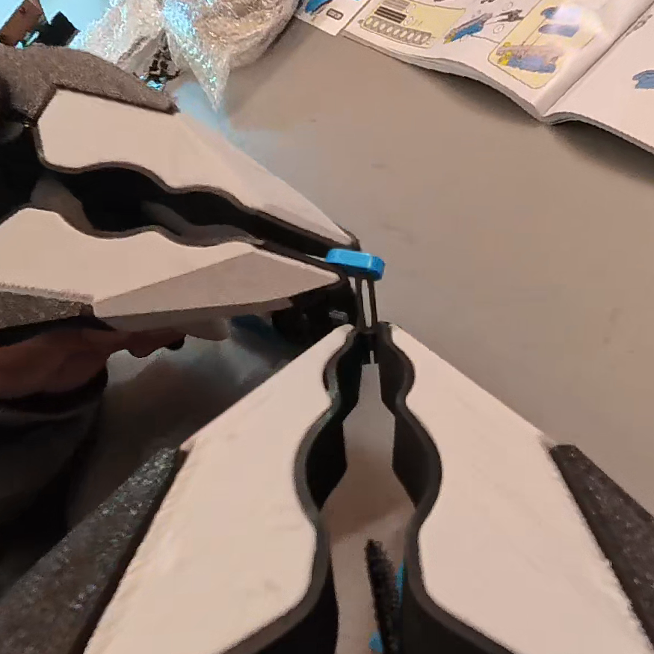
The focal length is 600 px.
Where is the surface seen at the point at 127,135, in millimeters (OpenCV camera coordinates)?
(-54, -51, 178)

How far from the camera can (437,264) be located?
0.808ft

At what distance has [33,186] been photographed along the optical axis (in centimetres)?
20.2

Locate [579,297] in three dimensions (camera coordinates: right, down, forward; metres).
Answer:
(0.086, -0.009, 0.199)

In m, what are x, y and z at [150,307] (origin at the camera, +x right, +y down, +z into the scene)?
(-0.044, -0.004, 0.160)

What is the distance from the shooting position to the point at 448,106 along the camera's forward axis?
11.57 inches

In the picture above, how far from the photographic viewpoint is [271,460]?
9.1 centimetres

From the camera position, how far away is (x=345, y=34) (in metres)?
0.39

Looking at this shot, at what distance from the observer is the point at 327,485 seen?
0.10 metres

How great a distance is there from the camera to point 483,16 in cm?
28.8

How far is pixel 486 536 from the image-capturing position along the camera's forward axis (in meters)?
0.07

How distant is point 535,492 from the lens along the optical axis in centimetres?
8.2
